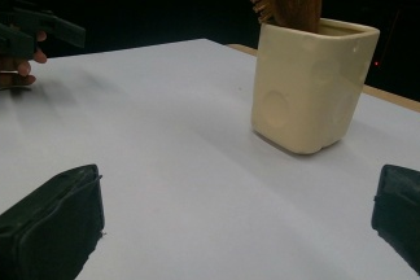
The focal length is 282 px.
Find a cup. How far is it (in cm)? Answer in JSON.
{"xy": [311, 85], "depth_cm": 22.2}
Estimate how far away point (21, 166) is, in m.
0.25
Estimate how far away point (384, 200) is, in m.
0.08
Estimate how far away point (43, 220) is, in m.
0.06
